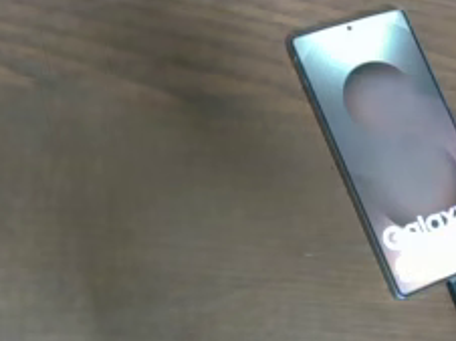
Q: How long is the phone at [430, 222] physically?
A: Roughly 161 mm
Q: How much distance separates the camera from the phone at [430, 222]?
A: Roughly 374 mm
